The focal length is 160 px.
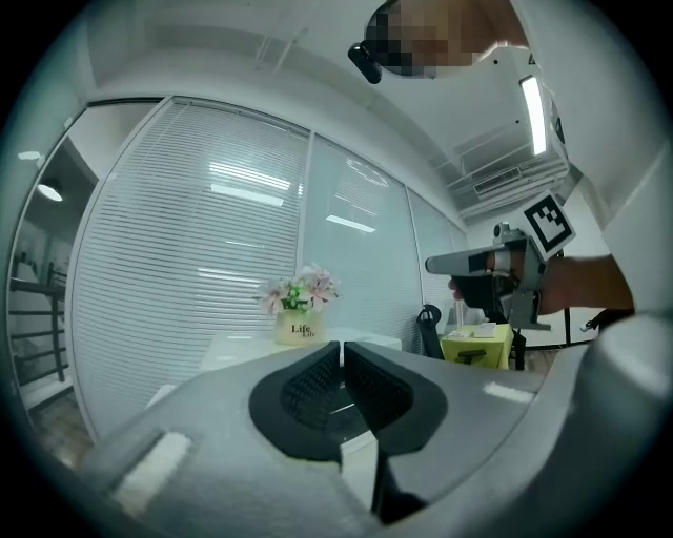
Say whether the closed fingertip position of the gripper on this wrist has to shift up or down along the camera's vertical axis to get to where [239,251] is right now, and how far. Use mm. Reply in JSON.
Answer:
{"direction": "up", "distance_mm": 119}

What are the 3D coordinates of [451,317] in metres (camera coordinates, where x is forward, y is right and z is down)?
(1.633, 1.382, 0.622)

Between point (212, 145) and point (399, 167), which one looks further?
point (399, 167)

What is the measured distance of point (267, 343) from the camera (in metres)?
0.320

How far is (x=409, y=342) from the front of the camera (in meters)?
1.096

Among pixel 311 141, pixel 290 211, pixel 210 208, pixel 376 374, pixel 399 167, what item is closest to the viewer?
pixel 376 374

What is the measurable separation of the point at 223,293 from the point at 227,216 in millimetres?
343

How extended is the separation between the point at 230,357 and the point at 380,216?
47.08 inches

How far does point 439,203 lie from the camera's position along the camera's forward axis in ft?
6.504

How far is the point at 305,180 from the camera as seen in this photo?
86.6 cm

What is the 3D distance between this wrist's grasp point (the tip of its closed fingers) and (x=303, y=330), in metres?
0.241

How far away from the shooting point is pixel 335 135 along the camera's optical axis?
1.103m

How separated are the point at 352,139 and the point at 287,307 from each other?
5.072 ft

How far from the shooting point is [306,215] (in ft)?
2.718

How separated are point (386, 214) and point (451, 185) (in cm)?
229.6

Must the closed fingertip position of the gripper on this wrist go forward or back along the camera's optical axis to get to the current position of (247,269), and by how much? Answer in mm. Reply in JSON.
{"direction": "forward", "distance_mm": 525}

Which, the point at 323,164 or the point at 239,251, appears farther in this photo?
the point at 323,164

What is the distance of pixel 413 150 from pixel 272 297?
2.750m

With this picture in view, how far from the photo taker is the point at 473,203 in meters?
2.401

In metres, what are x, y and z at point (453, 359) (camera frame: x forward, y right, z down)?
(1.138, 1.064, 0.857)

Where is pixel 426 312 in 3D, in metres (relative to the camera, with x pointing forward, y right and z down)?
(1.115, 0.690, 0.358)

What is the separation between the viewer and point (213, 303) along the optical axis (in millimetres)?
540

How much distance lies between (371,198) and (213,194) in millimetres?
1030

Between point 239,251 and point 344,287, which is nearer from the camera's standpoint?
point 239,251

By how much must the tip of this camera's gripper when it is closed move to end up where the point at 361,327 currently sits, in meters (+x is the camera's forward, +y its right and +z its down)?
(0.774, 0.130, 0.301)

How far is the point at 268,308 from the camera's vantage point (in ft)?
1.024

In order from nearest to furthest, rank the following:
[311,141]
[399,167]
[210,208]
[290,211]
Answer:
[210,208]
[290,211]
[311,141]
[399,167]
